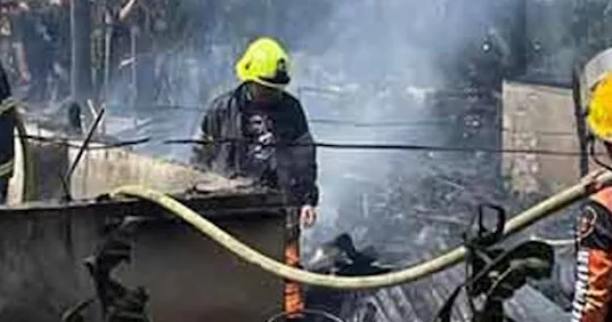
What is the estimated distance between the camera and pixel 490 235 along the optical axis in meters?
3.36

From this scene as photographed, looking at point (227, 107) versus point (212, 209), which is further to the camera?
point (227, 107)

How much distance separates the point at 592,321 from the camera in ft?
16.4

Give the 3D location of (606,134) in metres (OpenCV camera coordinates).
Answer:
(0.91, -0.08, 5.07)

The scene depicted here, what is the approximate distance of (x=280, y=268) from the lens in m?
5.92

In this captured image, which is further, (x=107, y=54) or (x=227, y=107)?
(x=107, y=54)

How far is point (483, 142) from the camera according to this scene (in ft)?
50.5

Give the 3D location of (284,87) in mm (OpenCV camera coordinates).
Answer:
(-117, -397, 9059)

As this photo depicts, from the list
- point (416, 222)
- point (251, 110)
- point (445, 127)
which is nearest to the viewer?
point (251, 110)

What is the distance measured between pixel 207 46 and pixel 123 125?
23.7ft

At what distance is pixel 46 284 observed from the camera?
7.24 meters

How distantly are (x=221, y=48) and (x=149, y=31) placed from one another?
0.89 meters

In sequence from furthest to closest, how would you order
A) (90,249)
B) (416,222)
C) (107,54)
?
(107,54)
(416,222)
(90,249)

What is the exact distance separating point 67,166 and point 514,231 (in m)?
5.41

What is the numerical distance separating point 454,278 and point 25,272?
2155 millimetres

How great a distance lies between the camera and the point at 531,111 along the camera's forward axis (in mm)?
12584

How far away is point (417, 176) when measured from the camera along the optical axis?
13.6 metres

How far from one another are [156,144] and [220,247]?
12.8 feet

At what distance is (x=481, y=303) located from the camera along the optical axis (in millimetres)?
3013

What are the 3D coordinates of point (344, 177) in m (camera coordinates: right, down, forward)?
(0.30, 0.13, 13.16)

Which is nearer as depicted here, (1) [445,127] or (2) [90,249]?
(2) [90,249]

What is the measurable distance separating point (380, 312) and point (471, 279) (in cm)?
502

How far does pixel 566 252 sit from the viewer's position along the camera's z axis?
9.19m
